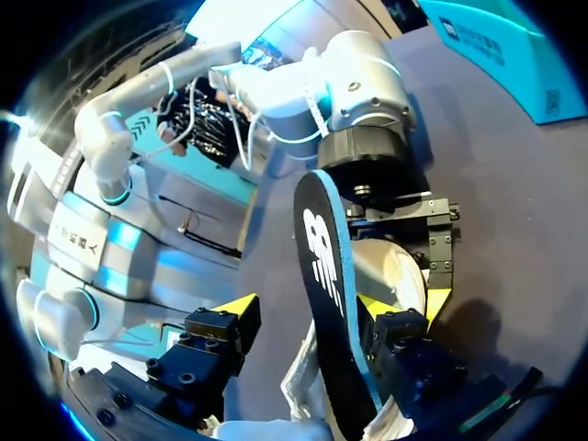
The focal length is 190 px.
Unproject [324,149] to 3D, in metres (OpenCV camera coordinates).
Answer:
(0.012, -0.052, 0.123)

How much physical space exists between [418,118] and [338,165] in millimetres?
242

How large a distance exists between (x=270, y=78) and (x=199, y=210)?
2.242 m

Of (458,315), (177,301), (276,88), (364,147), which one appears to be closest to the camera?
(364,147)

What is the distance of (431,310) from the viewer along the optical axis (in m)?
0.120

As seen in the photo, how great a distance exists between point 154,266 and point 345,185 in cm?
65.8

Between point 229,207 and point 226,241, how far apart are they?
443 millimetres

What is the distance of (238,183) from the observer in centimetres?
247.6

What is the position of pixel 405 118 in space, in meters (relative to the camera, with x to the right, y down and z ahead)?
(0.100, -0.110, 0.156)

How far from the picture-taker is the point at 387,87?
5.78 inches

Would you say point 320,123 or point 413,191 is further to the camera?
point 320,123

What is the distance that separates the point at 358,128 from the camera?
11.0 cm

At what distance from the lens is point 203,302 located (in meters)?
0.608

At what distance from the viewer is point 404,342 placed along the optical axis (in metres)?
0.062

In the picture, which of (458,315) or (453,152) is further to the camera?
(453,152)

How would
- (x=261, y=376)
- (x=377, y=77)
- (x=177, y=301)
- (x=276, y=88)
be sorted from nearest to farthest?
(x=377, y=77) → (x=276, y=88) → (x=261, y=376) → (x=177, y=301)

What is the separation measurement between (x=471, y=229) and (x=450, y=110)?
19.3 cm

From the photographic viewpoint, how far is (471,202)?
15.3cm

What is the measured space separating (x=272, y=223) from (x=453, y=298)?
0.361 meters

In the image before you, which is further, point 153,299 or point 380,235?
point 153,299

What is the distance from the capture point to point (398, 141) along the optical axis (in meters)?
0.111

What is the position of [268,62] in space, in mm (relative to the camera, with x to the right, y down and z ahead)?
(-394, -1666, 1427)

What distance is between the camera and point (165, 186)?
70.02 inches
